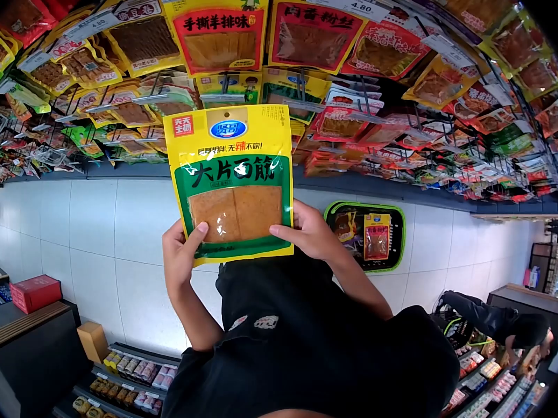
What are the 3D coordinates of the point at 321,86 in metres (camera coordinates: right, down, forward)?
(0.123, -0.340, 0.522)

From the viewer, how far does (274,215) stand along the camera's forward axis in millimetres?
356

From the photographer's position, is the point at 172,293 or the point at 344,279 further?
the point at 344,279

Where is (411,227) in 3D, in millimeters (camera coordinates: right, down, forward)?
(1116, 149, 1568)

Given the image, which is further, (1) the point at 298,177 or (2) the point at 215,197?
(1) the point at 298,177

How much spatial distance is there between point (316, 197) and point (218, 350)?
1381mm

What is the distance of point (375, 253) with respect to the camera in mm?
1142

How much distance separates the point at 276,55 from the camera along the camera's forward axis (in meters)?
0.40

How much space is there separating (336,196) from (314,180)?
0.25 m

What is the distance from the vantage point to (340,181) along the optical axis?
1.37 meters

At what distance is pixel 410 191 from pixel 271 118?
152.4cm

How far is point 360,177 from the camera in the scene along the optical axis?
1338 mm

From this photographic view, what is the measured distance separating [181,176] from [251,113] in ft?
0.46

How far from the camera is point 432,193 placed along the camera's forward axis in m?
1.46

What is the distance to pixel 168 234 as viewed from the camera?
0.31 meters

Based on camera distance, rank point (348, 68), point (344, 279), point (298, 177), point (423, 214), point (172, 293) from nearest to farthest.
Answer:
point (172, 293) → point (344, 279) → point (348, 68) → point (298, 177) → point (423, 214)

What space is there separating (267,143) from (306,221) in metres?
0.14

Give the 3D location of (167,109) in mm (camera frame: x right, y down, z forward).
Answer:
(-337, -311, 553)

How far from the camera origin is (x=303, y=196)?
1579 mm

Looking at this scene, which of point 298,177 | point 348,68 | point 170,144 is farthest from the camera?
point 298,177

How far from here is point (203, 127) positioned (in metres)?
0.28

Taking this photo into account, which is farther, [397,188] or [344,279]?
[397,188]

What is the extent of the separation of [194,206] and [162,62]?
394mm
